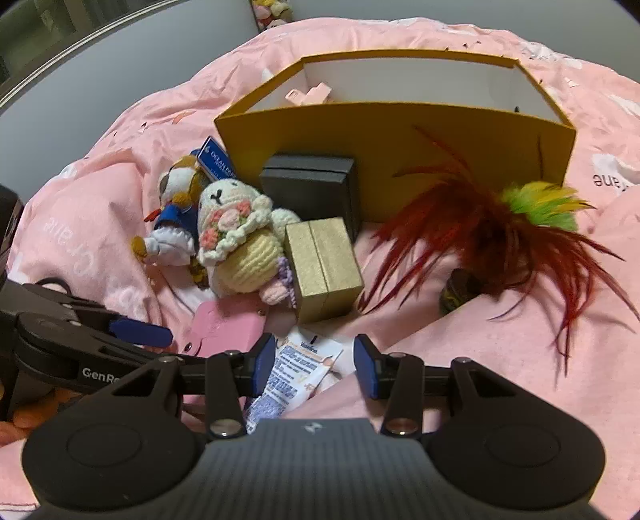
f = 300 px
Which direction, right or left in the image, do you nudge the blue card at pixel x=216, y=159 to move it farther from the red feather toy?
Left.

Reading the picture as a north-up map, is the white Vaseline sachet at pixel x=296, y=367 further south than the red feather toy?
Yes.

If I drag the blue card at pixel x=216, y=159 straight toward the red feather toy, which way does it move in the image, right or left?
Right.

